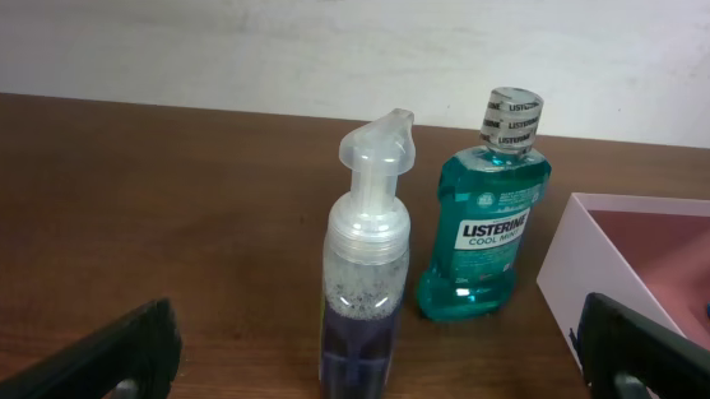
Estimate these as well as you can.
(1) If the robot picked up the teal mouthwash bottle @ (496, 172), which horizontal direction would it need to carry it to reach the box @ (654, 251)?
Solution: right
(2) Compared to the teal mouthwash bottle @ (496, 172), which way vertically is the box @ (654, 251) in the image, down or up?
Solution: down
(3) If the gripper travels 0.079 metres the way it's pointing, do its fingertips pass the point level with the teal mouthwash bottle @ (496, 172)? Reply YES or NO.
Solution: NO.
